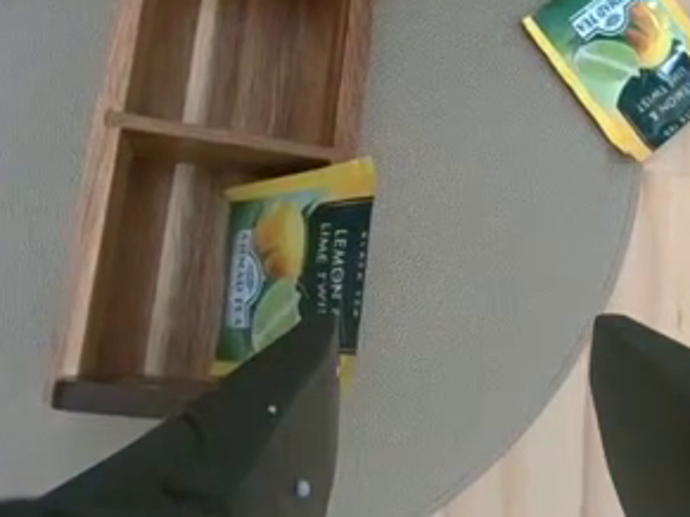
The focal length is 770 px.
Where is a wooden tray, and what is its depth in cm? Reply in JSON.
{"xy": [243, 32], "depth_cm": 28.0}
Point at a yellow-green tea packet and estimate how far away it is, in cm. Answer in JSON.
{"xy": [299, 214], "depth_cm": 23.3}
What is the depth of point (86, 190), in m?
0.220
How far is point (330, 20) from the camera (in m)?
0.288
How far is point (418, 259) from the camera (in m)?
0.293
